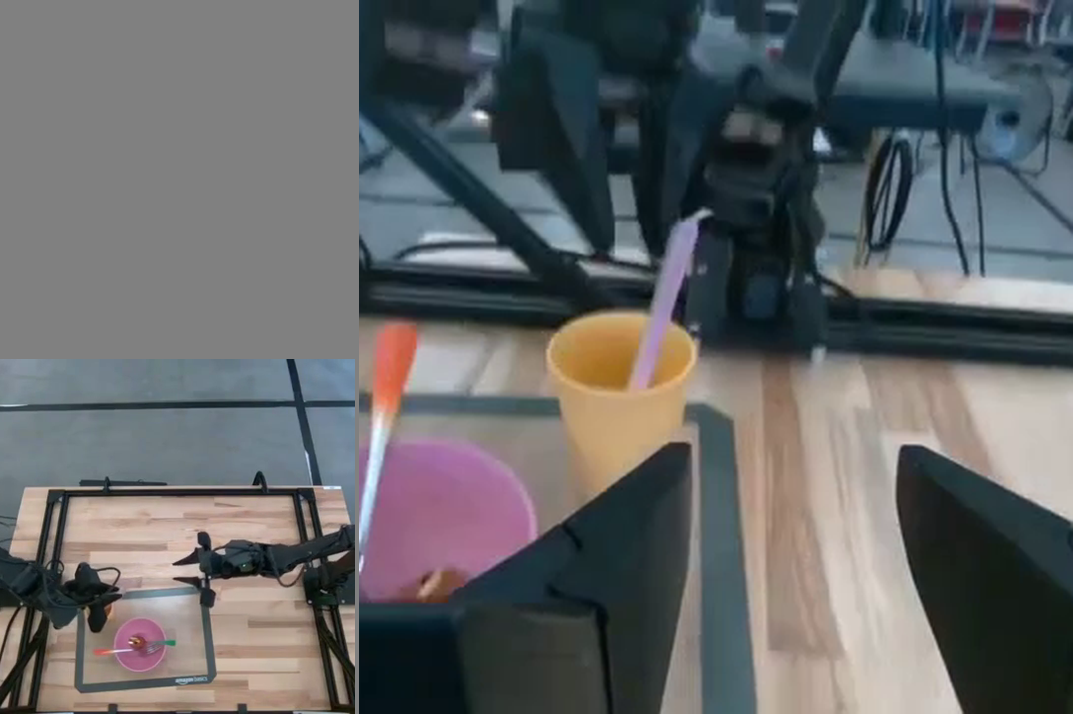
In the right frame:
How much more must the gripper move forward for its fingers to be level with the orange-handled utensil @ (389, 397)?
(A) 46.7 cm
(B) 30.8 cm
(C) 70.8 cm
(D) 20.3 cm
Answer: D
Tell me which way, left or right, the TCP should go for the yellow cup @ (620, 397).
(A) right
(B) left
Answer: B
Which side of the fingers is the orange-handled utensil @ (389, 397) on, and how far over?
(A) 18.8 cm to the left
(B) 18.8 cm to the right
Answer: A
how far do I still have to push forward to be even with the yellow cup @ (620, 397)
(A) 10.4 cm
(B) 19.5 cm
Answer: B
